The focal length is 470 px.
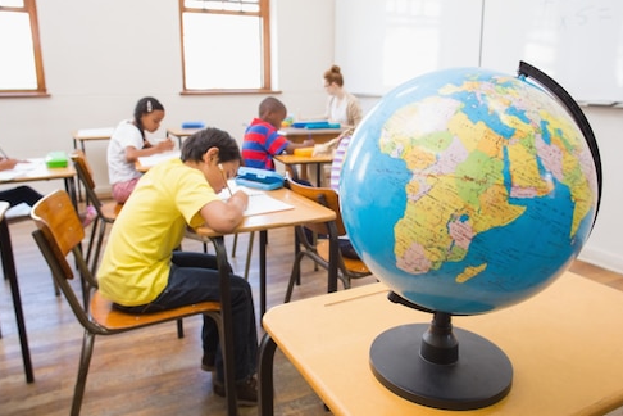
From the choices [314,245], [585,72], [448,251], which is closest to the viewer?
[448,251]

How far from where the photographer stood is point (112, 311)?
152cm

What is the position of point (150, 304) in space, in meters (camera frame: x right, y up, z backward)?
(-0.51, -0.31, -1.51)

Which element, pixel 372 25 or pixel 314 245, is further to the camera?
pixel 372 25

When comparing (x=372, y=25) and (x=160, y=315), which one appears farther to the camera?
(x=372, y=25)

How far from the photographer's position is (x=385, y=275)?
649mm

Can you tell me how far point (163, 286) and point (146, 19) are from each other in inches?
170

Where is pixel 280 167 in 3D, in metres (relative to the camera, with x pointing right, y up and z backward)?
(-0.39, 0.50, -5.84)

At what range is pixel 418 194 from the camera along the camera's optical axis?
56 cm

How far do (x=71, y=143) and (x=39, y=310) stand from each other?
2.82 metres

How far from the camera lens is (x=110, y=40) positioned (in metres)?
4.84

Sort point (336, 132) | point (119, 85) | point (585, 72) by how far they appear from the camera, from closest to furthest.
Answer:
point (585, 72), point (336, 132), point (119, 85)

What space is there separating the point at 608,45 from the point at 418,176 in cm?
295

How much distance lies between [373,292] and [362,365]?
27cm

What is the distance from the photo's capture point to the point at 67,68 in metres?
4.72

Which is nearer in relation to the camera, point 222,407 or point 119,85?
point 222,407

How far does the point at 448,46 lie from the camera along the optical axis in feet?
13.3

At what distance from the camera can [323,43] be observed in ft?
19.5

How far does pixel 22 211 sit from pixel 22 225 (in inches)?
67.8

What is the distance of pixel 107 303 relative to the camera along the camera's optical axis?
5.16 feet

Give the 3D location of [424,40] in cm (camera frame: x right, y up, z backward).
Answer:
(104, 154, -430)

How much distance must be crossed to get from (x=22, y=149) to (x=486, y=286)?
204 inches

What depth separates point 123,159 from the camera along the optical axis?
296 centimetres
